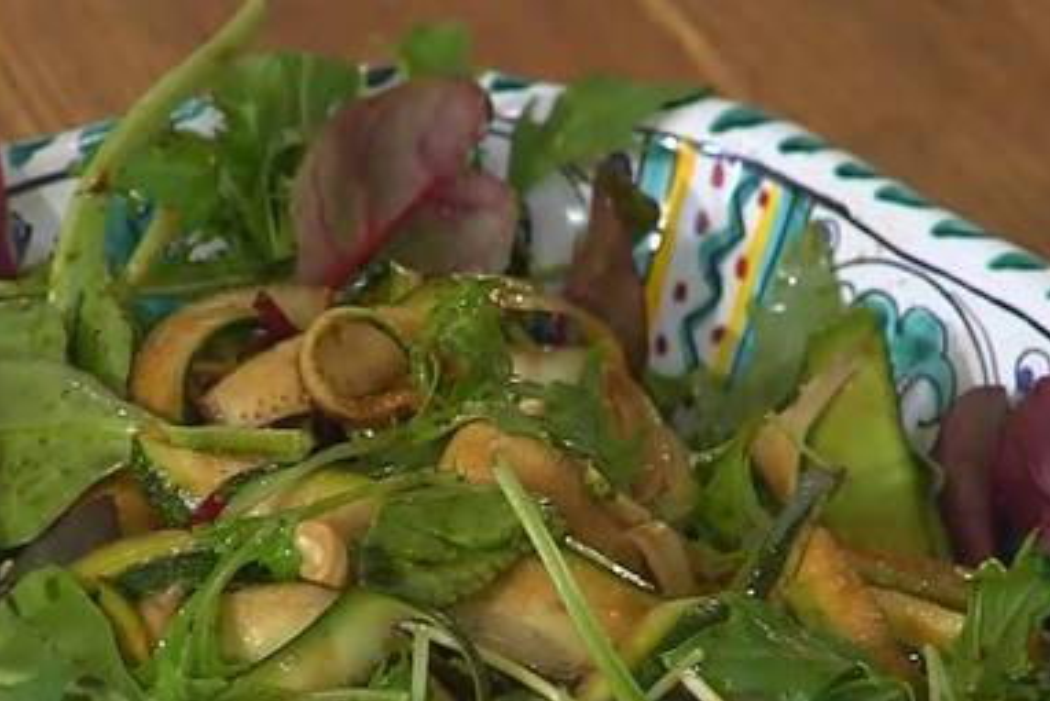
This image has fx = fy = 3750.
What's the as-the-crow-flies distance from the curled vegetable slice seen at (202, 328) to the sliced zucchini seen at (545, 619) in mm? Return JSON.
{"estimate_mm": 105}
